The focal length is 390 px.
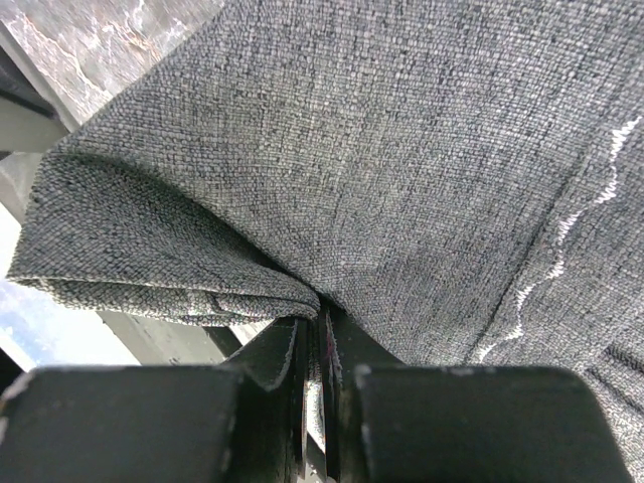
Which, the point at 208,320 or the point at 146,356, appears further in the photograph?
the point at 146,356

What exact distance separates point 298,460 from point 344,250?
0.053 m

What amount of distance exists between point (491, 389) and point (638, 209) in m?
0.073

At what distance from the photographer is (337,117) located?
90 millimetres

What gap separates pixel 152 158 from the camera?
8.7 centimetres

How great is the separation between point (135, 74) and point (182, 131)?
0.072 metres

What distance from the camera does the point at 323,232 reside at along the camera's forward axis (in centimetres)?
10.6

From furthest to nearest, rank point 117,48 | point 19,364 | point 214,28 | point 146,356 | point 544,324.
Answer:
point 19,364
point 146,356
point 117,48
point 544,324
point 214,28

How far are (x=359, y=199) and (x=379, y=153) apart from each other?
0.013 meters

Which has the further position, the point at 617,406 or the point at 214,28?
the point at 617,406

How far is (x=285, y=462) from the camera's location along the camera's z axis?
0.060m

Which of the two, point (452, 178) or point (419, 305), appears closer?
point (452, 178)

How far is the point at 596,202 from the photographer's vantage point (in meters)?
0.082

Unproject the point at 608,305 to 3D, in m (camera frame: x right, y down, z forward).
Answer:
(0.068, 0.015, 0.092)

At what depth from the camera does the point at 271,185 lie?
0.326 ft

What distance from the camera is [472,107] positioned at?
8.4 centimetres

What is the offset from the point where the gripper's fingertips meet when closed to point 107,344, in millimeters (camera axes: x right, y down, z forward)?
(-174, 64, 174)

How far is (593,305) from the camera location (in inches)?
3.66

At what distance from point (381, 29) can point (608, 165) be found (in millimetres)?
53

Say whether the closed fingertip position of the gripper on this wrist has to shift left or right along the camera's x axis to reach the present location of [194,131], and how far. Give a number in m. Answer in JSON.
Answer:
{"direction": "left", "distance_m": 0.026}

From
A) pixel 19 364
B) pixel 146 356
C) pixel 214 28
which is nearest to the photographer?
pixel 214 28

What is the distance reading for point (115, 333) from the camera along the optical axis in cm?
29.4

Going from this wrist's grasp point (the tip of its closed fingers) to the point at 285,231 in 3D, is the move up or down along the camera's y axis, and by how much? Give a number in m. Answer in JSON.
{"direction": "up", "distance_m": 0.024}

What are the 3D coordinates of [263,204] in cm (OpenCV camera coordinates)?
(-1.5, -1.0, 10.1)

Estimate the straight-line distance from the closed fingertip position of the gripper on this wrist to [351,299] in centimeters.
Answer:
3.6

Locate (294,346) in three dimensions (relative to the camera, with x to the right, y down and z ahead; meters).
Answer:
(-0.006, 0.023, 0.088)

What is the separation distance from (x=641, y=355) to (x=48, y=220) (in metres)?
0.142
